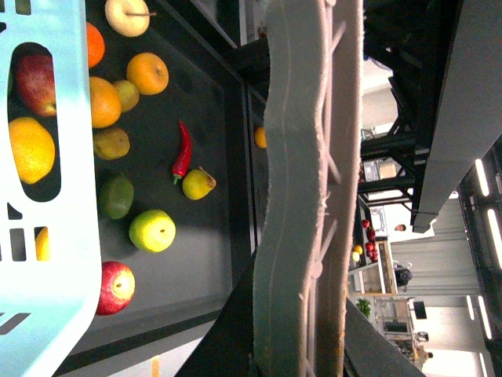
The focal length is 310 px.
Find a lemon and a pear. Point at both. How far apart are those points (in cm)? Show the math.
Lemon: at (34, 148), depth ≈ 40.4 cm
Pear: at (199, 184), depth ≈ 73.5 cm
Gap across the image ≈ 16.7 cm
Depth gap = 73.5 - 40.4 = 33.1 cm
Total distance = √(gap across the image² + depth gap²) = √(16.7² + 33.1²) = 37.1 cm
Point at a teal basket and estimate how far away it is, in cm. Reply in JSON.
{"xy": [49, 298], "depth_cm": 21.0}
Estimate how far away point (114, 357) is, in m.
0.472
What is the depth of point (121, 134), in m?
0.556
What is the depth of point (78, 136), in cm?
21.1
